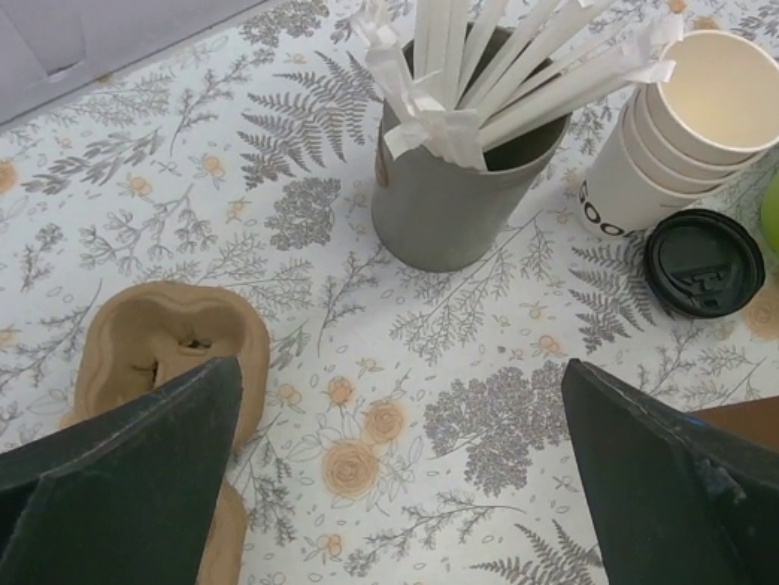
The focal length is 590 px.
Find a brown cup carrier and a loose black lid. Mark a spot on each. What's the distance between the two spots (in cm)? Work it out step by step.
Brown cup carrier: pixel (167, 364), depth ≈ 38.6 cm
Loose black lid: pixel (703, 261), depth ≈ 47.7 cm
Gap across the image ≈ 40.8 cm
Depth gap = 47.7 − 38.6 = 9.1 cm
Distance = √(gap across the image² + depth gap²) = √(40.8² + 9.1²) = 41.8 cm
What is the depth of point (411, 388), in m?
0.437
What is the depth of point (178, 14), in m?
0.497
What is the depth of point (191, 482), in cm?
11.7
